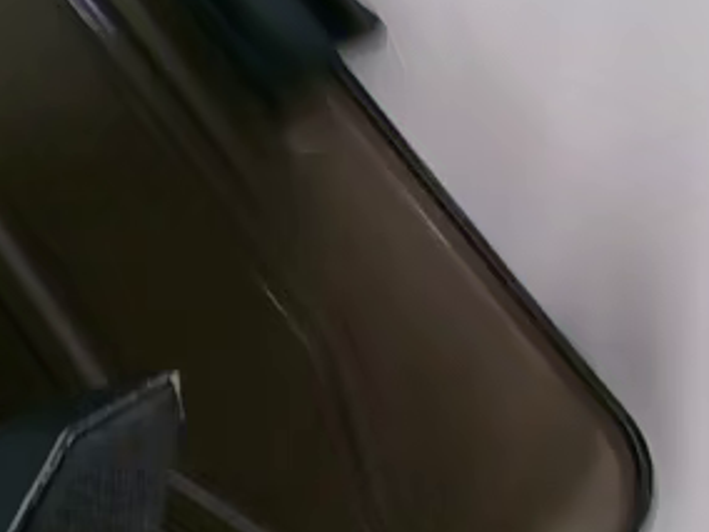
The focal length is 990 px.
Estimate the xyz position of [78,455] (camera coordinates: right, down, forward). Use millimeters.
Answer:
(-21, 14, 74)

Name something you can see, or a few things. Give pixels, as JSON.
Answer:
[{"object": "lid", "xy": [338, 400]}]

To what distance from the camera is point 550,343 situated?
5.25 inches

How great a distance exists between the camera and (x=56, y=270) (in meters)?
0.136

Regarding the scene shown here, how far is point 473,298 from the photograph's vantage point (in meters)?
0.135

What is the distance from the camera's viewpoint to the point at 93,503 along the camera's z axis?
7.5 cm

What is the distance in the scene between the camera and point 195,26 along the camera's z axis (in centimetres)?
15.0

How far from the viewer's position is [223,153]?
0.468ft

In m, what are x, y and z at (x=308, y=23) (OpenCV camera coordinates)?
(-0.007, -0.036, 0.151)

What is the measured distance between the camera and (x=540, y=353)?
0.434 feet

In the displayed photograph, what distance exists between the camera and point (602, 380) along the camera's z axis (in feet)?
0.437
